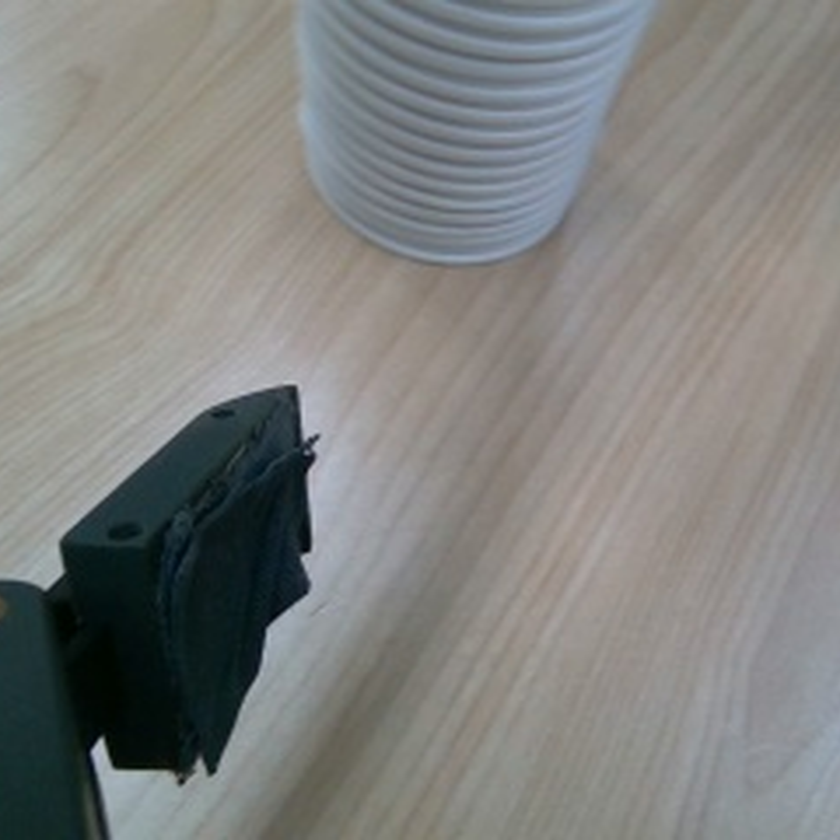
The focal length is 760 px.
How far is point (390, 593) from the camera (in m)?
0.156
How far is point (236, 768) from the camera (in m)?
0.137
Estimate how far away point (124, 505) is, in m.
0.069
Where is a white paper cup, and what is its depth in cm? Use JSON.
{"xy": [463, 89], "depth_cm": 14.1}
